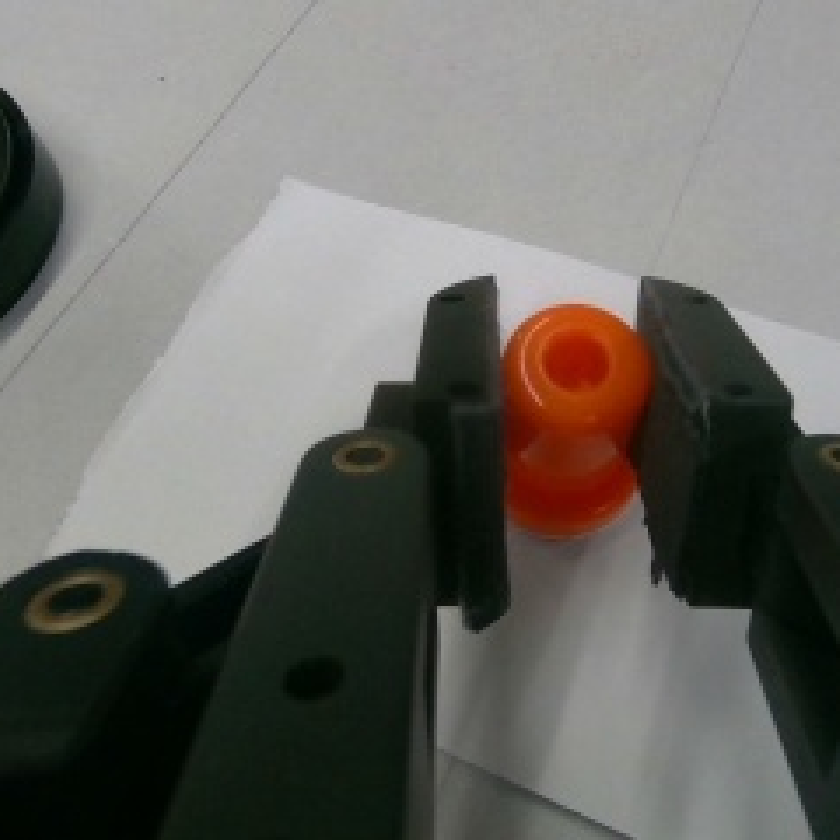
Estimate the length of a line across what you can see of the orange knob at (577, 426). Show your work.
Real span ≈ 3.1 cm
Opposite edges: (577, 306), (577, 533)
Span in pixels = 533 - 306 = 227 px
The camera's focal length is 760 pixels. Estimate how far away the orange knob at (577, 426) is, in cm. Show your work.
Distance = focal length × real span / span in pixels = 760 × 3.1 / 227 = 10.4 cm
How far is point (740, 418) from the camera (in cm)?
7.8
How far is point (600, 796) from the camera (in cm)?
9.7
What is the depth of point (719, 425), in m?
0.078
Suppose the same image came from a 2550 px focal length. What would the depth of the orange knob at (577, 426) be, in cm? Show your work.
Distance = focal length × real span / span in pixels = 2550 × 3.1 / 227 = 34.8 cm
